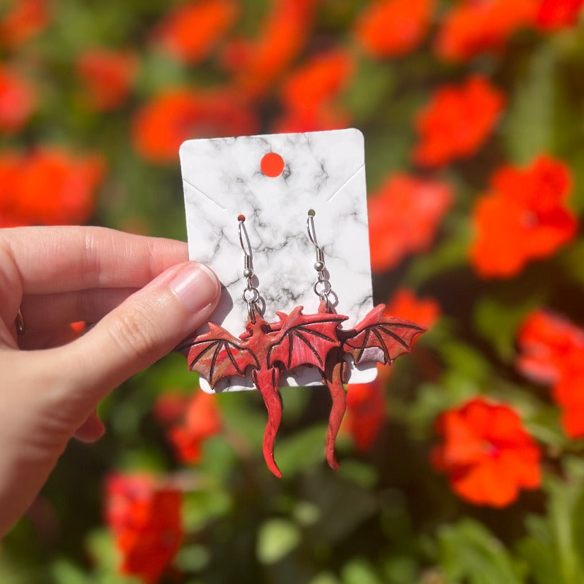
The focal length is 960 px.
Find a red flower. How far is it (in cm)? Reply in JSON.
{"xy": [521, 217], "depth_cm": 39.3}
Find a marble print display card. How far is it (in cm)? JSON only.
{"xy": [281, 227], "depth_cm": 30.0}
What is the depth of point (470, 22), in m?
0.451
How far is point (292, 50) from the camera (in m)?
0.559
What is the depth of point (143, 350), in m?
0.283
